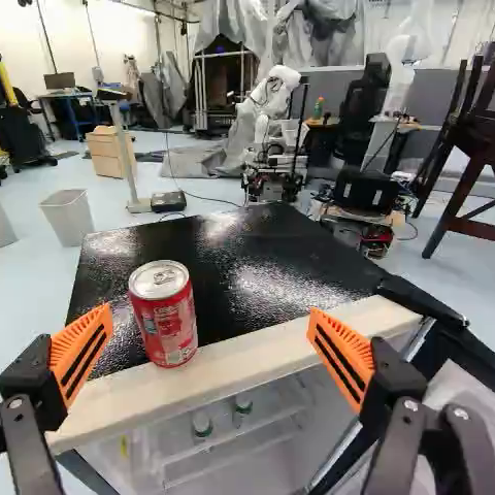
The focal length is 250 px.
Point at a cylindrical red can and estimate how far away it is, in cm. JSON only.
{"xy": [160, 286], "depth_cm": 22.1}
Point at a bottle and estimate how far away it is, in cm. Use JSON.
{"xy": [321, 100], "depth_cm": 270.7}
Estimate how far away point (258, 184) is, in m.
2.330
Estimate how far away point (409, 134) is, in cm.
257.4
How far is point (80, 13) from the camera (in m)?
5.328
